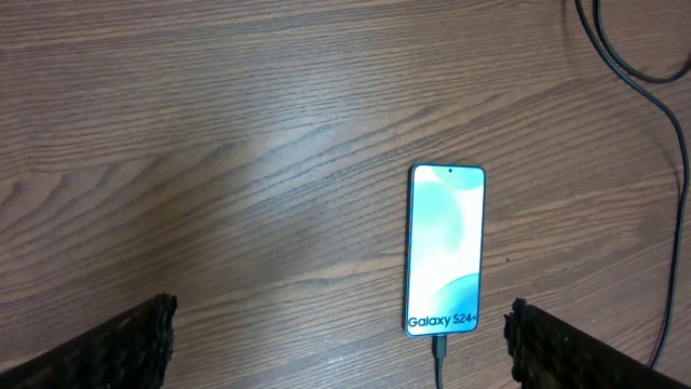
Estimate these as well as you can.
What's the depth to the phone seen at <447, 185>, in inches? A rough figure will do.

13 inches

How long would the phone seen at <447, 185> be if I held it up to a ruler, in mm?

156 millimeters

